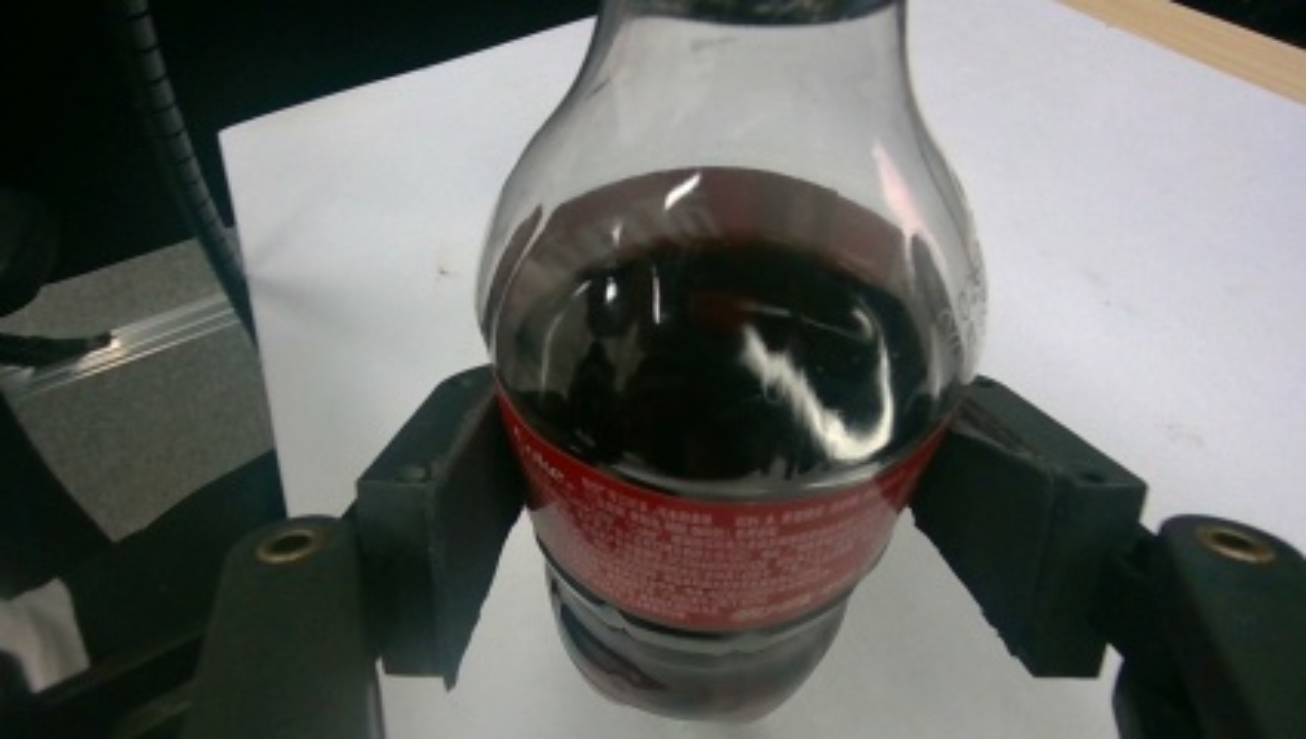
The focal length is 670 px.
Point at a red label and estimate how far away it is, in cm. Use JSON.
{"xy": [709, 565], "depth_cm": 7.3}
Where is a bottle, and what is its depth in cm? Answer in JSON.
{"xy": [731, 287], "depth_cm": 6.8}
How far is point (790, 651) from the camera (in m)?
0.095
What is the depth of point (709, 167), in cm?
6.8
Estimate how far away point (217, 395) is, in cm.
100.8
